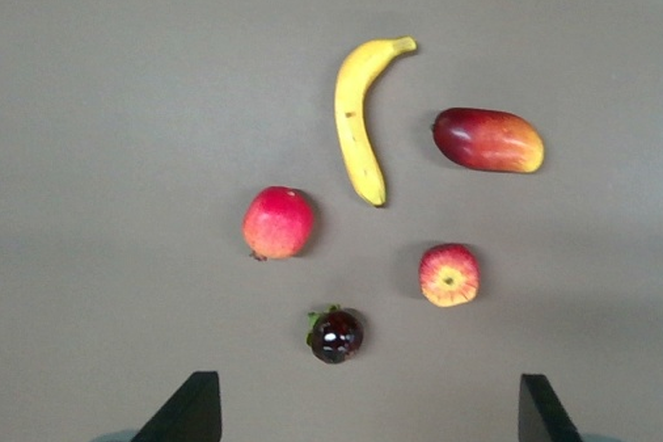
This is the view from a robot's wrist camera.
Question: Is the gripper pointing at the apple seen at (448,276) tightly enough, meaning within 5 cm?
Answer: no

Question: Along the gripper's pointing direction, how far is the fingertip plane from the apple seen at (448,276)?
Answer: ~14.4 in

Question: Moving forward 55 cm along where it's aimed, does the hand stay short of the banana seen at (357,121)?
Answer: no

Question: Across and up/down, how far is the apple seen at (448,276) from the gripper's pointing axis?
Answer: right 2.3 in, down 1.6 in

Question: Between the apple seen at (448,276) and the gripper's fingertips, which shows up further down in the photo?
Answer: the gripper's fingertips

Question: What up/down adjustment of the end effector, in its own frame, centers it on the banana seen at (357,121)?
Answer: up 4.8 in

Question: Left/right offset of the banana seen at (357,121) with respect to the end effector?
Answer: left 1.5 in

